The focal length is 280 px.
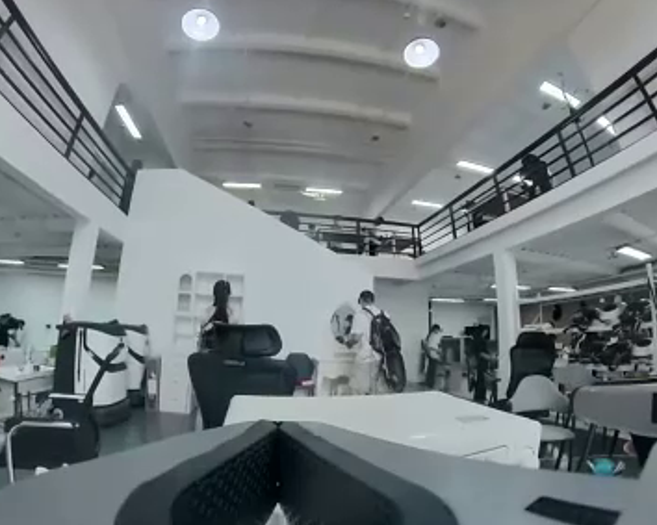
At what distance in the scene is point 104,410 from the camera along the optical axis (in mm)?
2038

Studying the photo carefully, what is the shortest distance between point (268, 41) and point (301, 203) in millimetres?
5034

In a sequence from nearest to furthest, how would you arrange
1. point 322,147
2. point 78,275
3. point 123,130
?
point 78,275, point 123,130, point 322,147

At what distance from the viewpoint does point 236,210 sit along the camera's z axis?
4.216 meters

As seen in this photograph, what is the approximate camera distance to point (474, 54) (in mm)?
4498

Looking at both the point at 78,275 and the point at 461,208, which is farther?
the point at 461,208

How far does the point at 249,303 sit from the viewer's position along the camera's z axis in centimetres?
386.5

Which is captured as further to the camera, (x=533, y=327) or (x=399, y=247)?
(x=399, y=247)

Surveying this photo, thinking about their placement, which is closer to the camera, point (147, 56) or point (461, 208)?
point (147, 56)

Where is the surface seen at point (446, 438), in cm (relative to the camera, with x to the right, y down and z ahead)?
(15.2, 21.1, 30.3)

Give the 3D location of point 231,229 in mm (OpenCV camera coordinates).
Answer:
(-1473, -528, 4100)

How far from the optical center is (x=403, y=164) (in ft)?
24.696

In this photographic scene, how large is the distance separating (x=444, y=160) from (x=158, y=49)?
659.1cm

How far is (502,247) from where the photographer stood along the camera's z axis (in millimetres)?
4173

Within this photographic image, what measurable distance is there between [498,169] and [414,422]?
518.5 centimetres

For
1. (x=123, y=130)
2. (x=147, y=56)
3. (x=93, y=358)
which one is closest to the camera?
(x=93, y=358)

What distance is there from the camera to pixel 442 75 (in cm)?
541.7

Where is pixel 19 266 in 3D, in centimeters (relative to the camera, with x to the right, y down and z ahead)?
(-750.3, -5.6, 442.1)

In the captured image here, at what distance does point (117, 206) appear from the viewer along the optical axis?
3.742 metres

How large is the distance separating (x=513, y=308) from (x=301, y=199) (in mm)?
6832

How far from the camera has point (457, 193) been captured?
8763 millimetres

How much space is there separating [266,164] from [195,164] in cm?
205.5

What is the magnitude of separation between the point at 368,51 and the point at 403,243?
4.322 m
